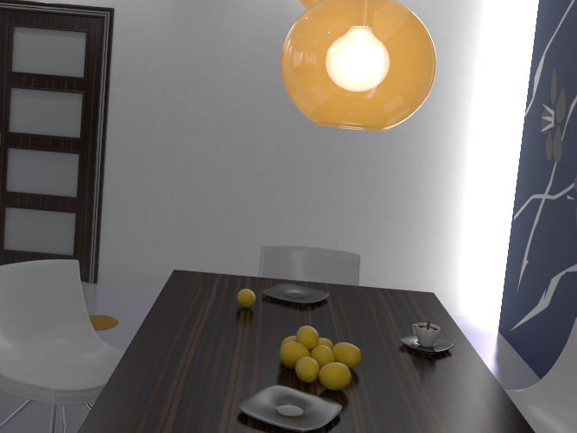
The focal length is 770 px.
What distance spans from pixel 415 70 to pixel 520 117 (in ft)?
14.0

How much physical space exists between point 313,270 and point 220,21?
94.1 inches

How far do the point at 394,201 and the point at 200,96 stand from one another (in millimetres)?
1634

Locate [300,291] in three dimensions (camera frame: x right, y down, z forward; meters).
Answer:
(0.05, 0.30, 3.11)

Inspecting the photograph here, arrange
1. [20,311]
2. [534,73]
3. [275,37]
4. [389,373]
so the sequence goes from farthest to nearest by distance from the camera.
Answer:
1. [275,37]
2. [534,73]
3. [20,311]
4. [389,373]

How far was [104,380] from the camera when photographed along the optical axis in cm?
284

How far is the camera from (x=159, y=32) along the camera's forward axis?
5503mm

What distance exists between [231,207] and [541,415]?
3.20 metres

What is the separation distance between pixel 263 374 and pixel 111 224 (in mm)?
3754

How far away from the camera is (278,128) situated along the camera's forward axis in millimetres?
5630

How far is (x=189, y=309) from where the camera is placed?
277 centimetres

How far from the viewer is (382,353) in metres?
2.51

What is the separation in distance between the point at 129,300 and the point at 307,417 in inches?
146

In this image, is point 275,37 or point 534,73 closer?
point 534,73

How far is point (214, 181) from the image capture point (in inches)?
224

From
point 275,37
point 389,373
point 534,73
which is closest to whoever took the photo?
point 389,373

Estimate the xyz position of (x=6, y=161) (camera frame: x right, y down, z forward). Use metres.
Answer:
(-2.11, -0.41, 5.67)

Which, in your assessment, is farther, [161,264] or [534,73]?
[161,264]

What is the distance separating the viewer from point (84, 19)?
550 cm

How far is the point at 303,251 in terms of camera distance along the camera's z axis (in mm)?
3921

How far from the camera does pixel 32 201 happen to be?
226 inches

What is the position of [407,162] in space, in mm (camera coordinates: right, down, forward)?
(878, -398, 5681)

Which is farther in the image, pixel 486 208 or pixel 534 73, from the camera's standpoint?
pixel 486 208
